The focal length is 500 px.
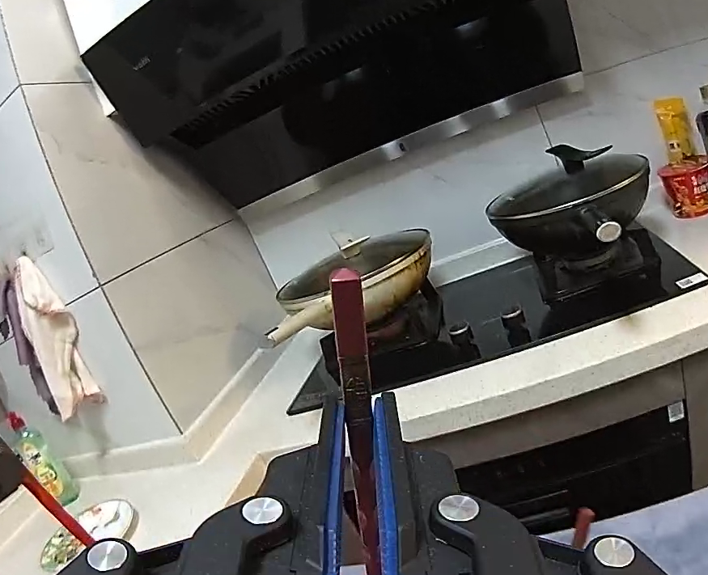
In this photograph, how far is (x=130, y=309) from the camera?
2.716 ft

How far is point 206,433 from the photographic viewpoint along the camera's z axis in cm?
88.8

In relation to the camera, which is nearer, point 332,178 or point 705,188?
point 705,188

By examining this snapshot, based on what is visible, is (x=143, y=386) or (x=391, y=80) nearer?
(x=143, y=386)

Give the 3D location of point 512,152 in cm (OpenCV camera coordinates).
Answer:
(37.1, -31.7, 110.7)

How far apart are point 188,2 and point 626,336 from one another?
0.900 m

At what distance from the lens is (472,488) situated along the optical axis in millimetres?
744

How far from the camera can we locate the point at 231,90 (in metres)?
0.885

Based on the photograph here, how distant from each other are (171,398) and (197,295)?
0.832 feet

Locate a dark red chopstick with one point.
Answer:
[350,335]

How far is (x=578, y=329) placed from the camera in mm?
717

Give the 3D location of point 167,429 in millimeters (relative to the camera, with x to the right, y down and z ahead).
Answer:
(-341, 257, 845)

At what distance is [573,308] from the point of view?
78.1 cm

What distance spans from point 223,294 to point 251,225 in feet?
0.884

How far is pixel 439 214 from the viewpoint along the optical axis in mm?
1196

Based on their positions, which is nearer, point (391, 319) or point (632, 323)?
point (632, 323)

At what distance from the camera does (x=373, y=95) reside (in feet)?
3.309

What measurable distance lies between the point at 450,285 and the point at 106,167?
0.798 metres
